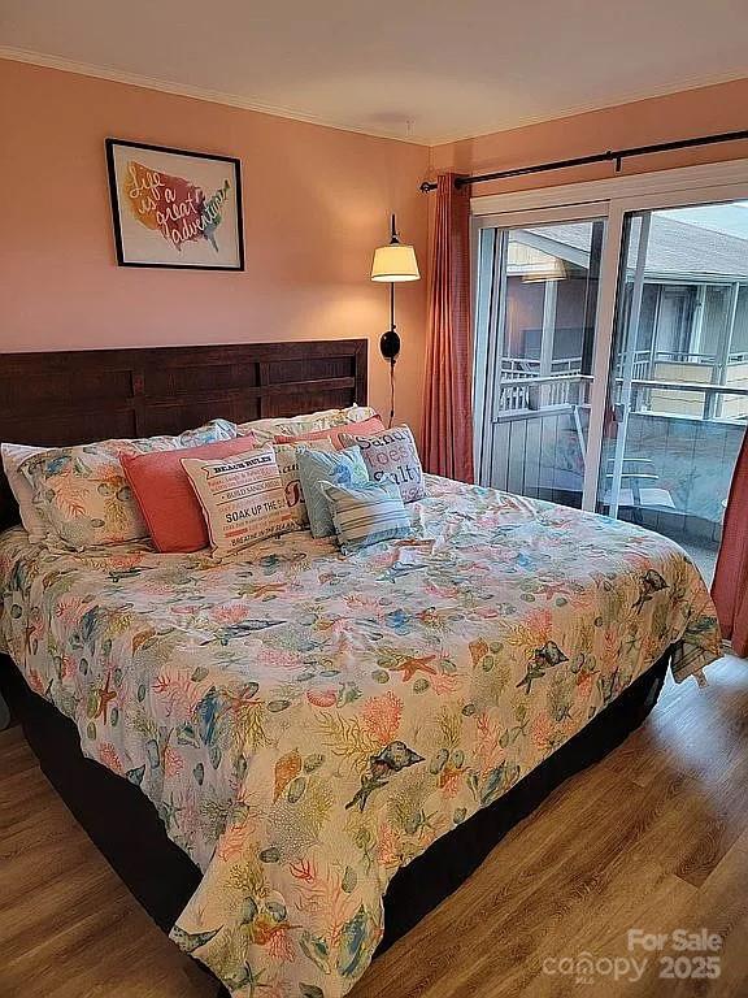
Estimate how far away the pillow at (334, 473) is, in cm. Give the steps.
Edge pixels: (329, 450), (329, 537)
Real size ~ 34.2 cm
Size in the image = 537 - 450 = 87 px
Focal length ~ 700 px
Distance = focal length * real size / size in the image = 700 * 34.2 / 87 = 275.2 cm
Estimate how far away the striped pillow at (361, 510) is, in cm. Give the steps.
Edge pixels: (331, 520), (404, 500)
Real size ~ 28.4 cm
Size in the image = sqrt((404 - 331)**2 + (520 - 500)**2) = 76 px
Distance = focal length * real size / size in the image = 700 * 28.4 / 76 = 261.6 cm
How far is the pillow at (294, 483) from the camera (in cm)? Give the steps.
Edge pixels: (303, 441), (303, 528)
Real size ~ 34.6 cm
Size in the image = 528 - 441 = 87 px
Distance = focal length * real size / size in the image = 700 * 34.6 / 87 = 278.4 cm
